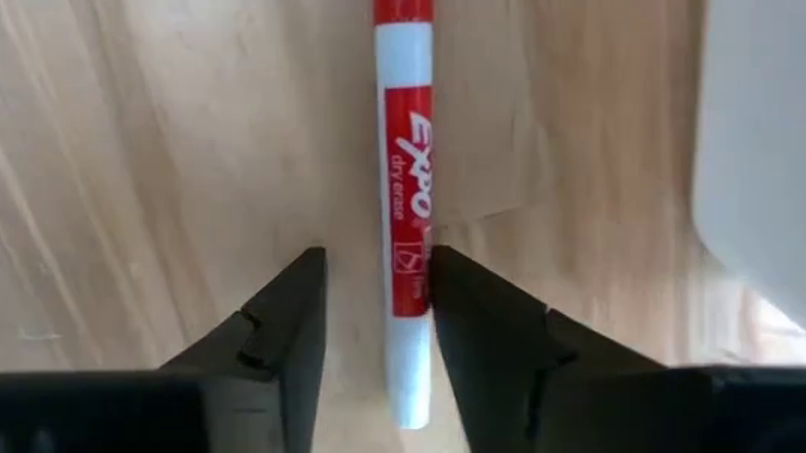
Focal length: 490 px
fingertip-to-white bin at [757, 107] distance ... 8 cm
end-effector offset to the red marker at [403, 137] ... right: 0 cm; up: 3 cm; back: 1 cm
